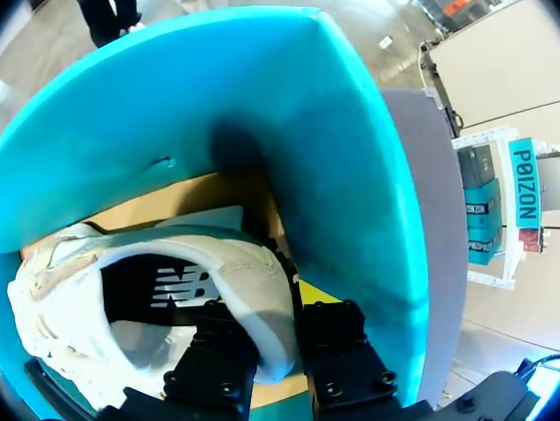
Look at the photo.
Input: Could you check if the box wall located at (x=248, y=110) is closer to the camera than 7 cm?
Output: No
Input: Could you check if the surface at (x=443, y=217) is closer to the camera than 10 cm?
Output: No
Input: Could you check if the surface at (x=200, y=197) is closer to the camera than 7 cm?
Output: No
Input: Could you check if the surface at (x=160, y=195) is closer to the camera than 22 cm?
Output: Yes
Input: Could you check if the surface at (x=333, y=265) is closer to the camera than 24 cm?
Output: Yes
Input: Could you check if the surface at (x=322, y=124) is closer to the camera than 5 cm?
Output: No
